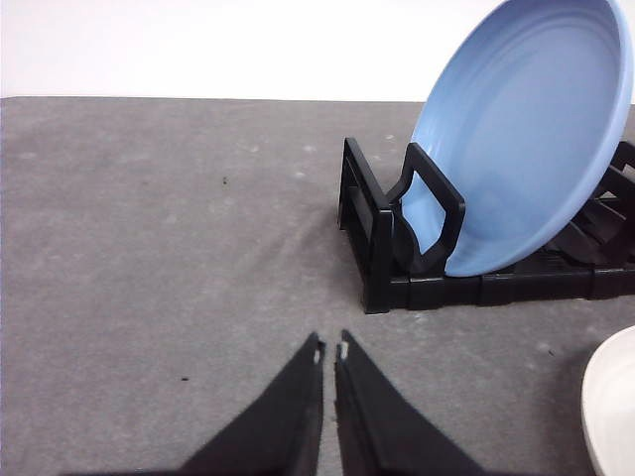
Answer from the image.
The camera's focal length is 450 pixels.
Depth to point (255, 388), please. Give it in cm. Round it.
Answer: 25
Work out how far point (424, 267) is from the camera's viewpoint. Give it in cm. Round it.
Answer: 30
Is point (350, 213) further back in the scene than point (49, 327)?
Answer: yes
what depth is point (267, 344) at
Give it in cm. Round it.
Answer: 27
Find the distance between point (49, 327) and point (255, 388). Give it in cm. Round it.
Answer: 14
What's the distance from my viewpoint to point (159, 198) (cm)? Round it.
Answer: 42
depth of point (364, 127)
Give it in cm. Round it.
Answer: 62
